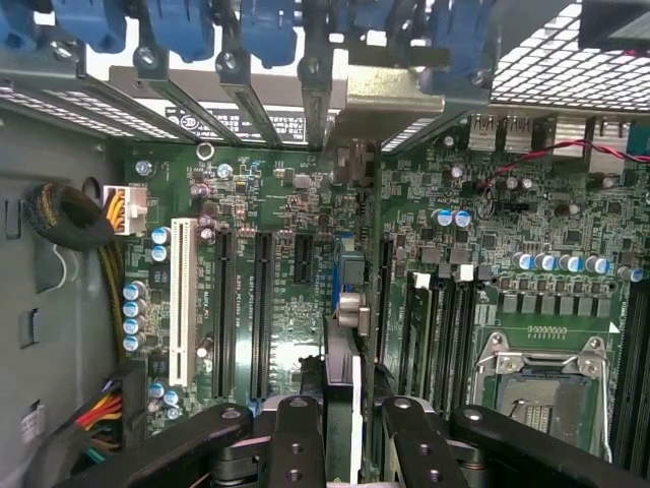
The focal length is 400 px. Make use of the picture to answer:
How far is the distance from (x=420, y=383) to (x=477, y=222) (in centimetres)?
9.3

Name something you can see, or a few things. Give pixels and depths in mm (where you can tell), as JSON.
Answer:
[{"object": "gpu", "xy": [345, 316]}, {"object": "motherboard", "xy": [255, 173], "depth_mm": 209}]

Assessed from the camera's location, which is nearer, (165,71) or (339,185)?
(165,71)

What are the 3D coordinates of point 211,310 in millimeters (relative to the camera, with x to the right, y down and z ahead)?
(-60, 33, 214)

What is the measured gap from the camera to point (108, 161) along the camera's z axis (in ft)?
0.67

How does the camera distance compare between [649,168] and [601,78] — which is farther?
[649,168]

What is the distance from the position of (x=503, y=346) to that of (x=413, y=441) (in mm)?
155

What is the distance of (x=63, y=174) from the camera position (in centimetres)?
16.9

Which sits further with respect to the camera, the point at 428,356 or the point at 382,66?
the point at 428,356

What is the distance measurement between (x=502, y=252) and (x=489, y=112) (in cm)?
7.5

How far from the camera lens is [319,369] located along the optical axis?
0.14 m

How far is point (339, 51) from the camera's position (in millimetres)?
98

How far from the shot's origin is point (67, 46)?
0.316ft

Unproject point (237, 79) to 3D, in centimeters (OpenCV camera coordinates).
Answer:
(-2.2, -4.2, 10.0)

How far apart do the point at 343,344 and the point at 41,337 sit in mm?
124

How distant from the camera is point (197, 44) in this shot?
8.8 centimetres

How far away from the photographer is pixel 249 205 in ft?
0.69

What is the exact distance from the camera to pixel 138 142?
20.5cm
